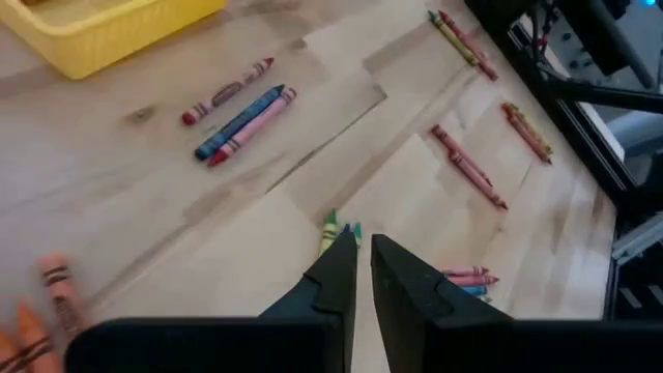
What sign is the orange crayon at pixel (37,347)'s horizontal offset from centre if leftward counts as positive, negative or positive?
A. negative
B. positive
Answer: B.
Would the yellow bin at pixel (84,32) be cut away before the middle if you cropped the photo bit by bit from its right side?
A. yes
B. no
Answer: B.
